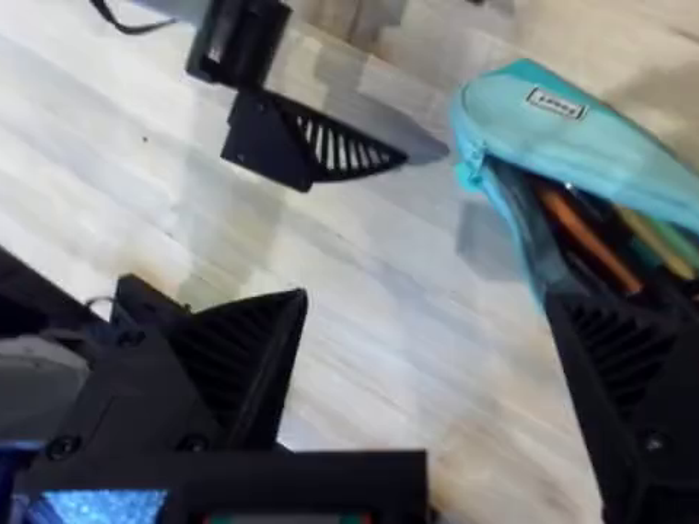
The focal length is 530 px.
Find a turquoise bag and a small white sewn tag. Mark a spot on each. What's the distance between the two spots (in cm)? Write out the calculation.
Turquoise bag: at (533, 125), depth ≈ 28.8 cm
Small white sewn tag: at (546, 101), depth ≈ 31.0 cm
Gap across the image ≈ 2.3 cm
Depth gap = 31.0 - 28.8 = 2.2 cm
Straight-line distance = √(gap across the image² + depth gap²) = √(2.3² + 2.2²) = 3.2 cm
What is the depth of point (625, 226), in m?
0.32
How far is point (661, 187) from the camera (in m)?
0.25
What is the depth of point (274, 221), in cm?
45.2
